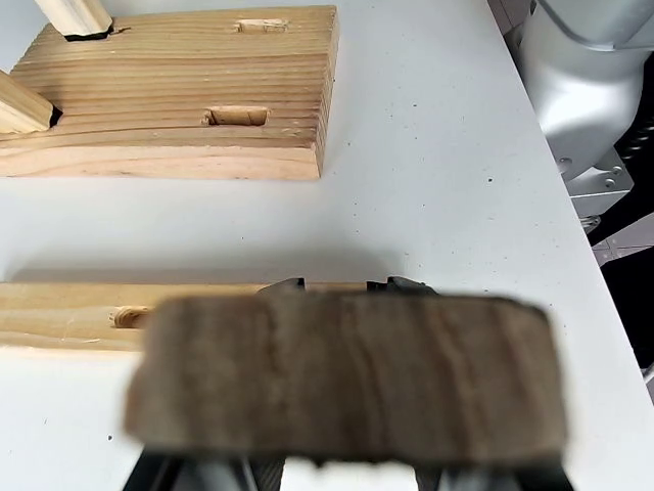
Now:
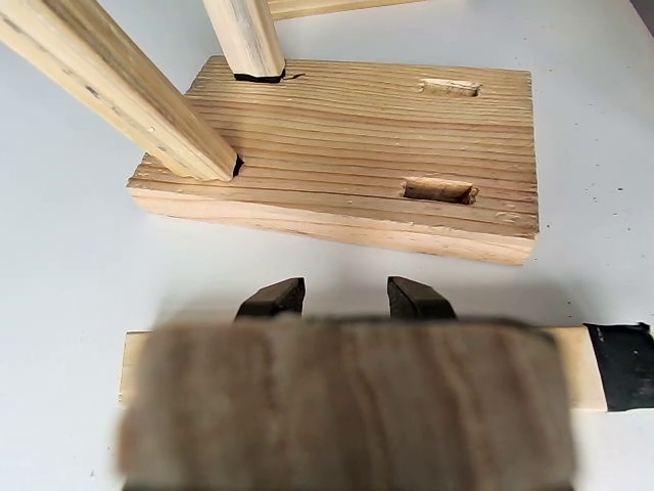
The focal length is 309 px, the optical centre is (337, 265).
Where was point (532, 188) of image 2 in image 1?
[316, 106]
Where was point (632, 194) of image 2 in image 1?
[424, 107]
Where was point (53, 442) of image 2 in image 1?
out of view
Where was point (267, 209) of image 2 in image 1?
[82, 151]
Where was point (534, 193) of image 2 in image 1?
[317, 110]
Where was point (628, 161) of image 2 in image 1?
[427, 78]
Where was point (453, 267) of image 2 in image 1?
[263, 187]
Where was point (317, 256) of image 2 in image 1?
[142, 192]
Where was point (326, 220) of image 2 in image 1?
[138, 155]
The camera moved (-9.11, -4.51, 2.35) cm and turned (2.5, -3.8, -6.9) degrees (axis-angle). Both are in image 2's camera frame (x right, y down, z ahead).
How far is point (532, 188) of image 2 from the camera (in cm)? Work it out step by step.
Match in image 1: (316, 106)
Lens distortion: small
Corrected for the turn = (316, 106) rotated by (-2.5, 3.8, 6.9) degrees = (355, 123)
Shift in x = 355 − 532 = -177 px
Pixels from centre = 355 − 337 = 18 px
Depth = (focal length × move right − pixels from centre × move ahead) ÷ shift = (309 × (-9.11) − 18 × 2.35) ÷ (-177) = (-2814.99 − 42.3) ÷ (-177) = -2857.29 ÷ (-177) = 16.1 cm
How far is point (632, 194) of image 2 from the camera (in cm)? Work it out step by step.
Match in image 1: (424, 107)
Lens distortion: small
Corrected for the turn = (424, 107) rotated by (-2.5, 3.8, 6.9) degrees = (462, 133)
Shift in x = 462 − 632 = -170 px
Pixels from centre = 462 − 337 = 125 px
Depth = (focal length × move right − pixels from centre × move ahead) ÷ shift = (309 × (-9.11) − 125 × 2.35) ÷ (-170) = (-2814.99 − 293.75) ÷ (-170) = -3108.74 ÷ (-170) = 18.3 cm
